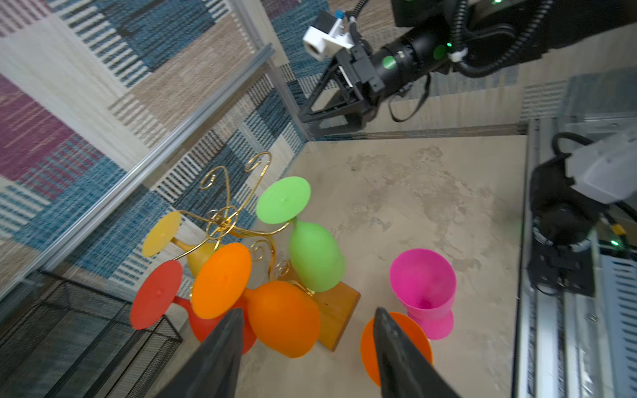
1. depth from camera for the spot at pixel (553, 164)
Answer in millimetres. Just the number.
335
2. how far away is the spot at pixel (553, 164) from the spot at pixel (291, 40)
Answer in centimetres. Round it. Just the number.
71
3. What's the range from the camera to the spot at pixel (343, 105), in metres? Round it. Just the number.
0.27
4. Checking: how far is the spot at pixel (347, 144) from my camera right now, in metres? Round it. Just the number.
0.85
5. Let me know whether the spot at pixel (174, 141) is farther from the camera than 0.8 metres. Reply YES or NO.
NO.
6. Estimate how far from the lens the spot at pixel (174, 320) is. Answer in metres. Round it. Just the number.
0.67
